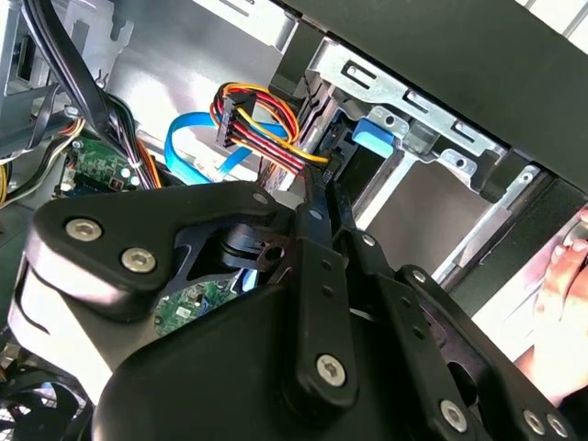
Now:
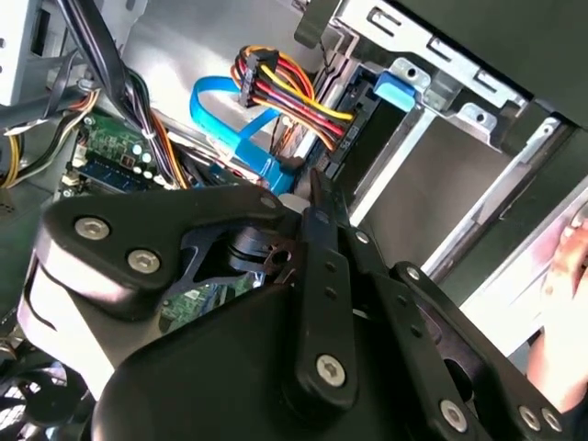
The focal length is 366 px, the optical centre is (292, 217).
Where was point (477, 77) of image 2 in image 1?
[454, 127]
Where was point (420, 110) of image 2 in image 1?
[400, 155]
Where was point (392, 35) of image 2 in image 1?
[368, 87]
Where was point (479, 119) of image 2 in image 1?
[459, 164]
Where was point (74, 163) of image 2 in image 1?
[63, 187]
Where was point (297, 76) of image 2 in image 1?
[280, 110]
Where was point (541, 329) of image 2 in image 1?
[532, 347]
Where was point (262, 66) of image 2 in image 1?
[238, 109]
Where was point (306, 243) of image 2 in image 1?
on the gripper
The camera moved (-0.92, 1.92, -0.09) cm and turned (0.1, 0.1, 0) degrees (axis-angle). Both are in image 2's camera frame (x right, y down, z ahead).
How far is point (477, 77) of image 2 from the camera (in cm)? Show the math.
In image 1: (454, 127)
Lens distortion: small
Corrected for the turn = (454, 127) rotated by (-0.1, -0.1, 0) degrees = (453, 128)
Disparity in y = 128 - 77 = 51 px
Pixels from centre = 128 - 217 = -89 px
Depth = (focal length × move down - pixels from centre × move ahead) / disparity = (366 × 1.92 - (-89) × (-0.09)) / 51 = (702.72 - 8.01) / 51 = 694.71 / 51 = 13.6 cm
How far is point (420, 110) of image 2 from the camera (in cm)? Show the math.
In image 1: (400, 155)
Lens distortion: small
Corrected for the turn = (400, 155) rotated by (-0.1, -0.1, 0) degrees = (399, 156)
Disparity in y = 156 - 110 = 46 px
Pixels from centre = 156 - 217 = -61 px
Depth = (focal length × move down - pixels from centre × move ahead) / disparity = (366 × 1.92 - (-61) × (-0.09)) / 46 = (702.72 - 5.49) / 46 = 697.23 / 46 = 15.2 cm
